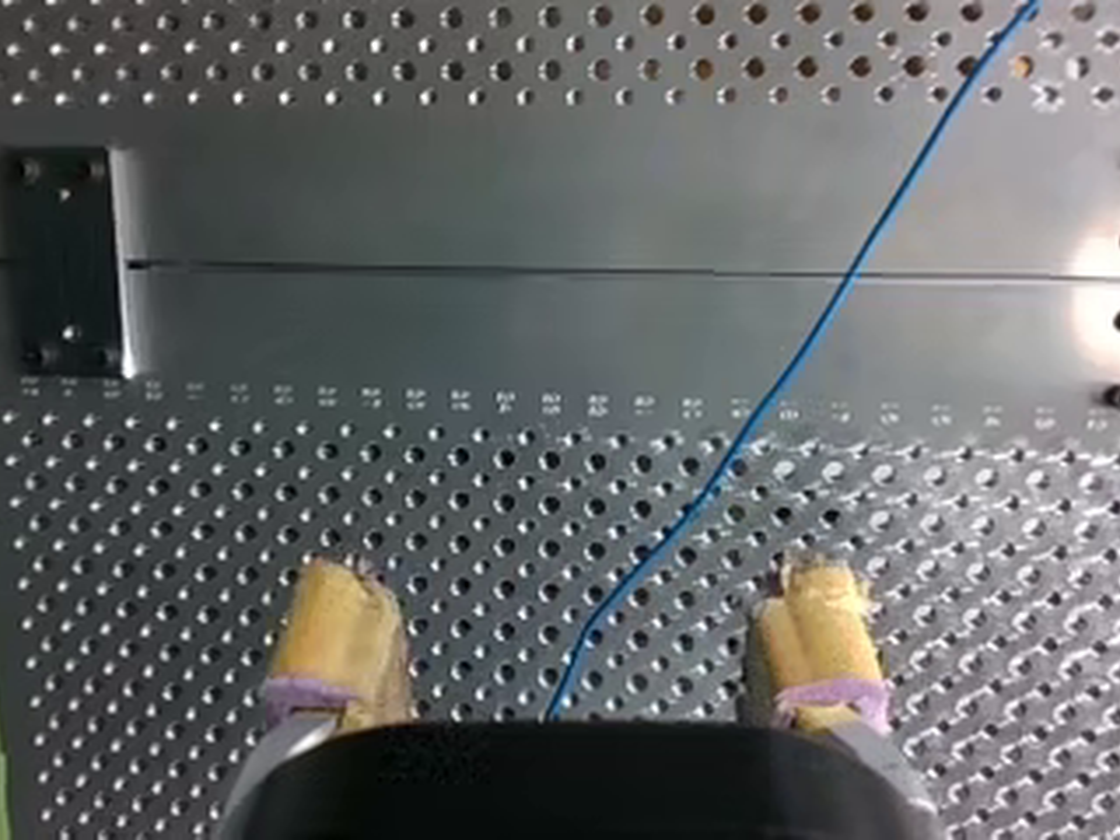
- measured depth of the table at (257, 474) (centimetres): 47
- length (the black plate at (71, 264)) (centimetres): 10
- the smooth strip at (519, 229) depth from viewpoint (centimetres): 43
- sensor-to-black plate at (71, 264) distance (centimetres): 46
